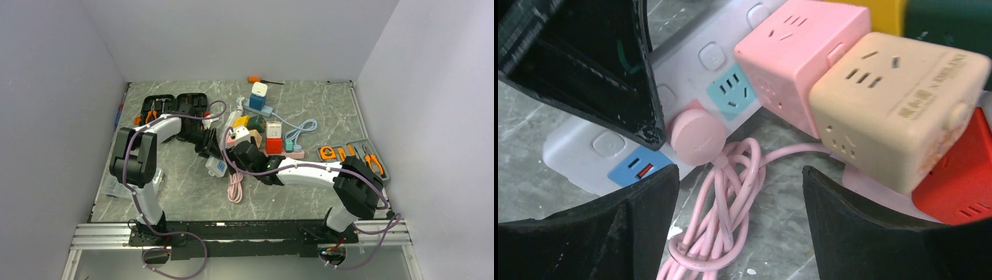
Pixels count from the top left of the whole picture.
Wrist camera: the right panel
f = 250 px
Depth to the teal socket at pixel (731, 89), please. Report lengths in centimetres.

17.5 centimetres

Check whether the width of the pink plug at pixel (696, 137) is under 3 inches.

Yep

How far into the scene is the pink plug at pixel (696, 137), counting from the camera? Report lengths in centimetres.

16.2 centimetres

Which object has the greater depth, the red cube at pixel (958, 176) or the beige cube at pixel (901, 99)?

The red cube

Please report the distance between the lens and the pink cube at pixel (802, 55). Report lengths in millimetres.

130 millimetres

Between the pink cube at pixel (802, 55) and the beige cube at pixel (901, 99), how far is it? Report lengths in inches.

2.0 inches

